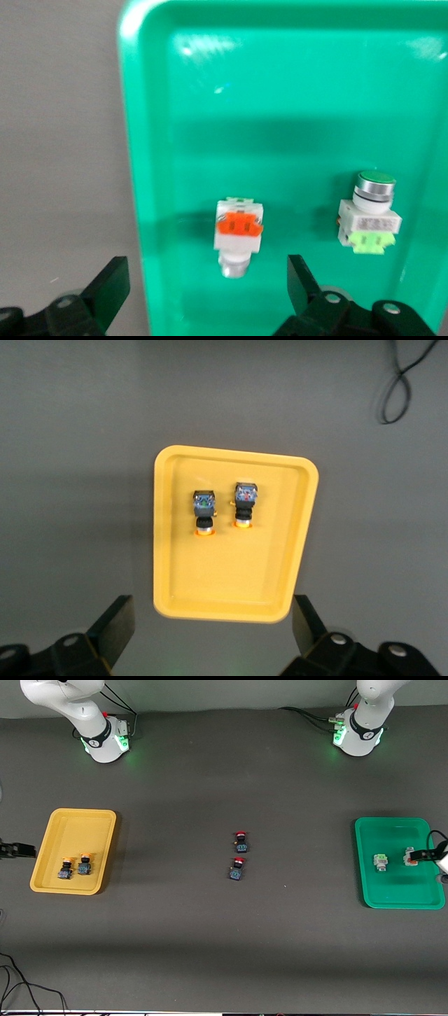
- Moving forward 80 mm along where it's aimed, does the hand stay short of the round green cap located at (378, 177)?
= No.
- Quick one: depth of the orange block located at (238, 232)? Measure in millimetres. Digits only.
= 213
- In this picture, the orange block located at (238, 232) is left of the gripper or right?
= right
